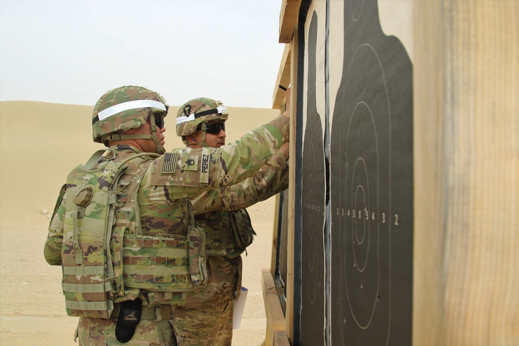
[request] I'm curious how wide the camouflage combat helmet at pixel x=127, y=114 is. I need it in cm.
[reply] About 20 centimetres
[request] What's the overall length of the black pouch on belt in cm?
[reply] About 16 centimetres
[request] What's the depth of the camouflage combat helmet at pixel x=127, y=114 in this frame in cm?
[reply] About 236 centimetres
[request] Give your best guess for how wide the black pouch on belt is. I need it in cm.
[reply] About 7 centimetres
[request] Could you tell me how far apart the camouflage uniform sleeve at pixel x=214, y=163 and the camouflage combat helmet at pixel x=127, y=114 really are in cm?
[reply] About 50 centimetres
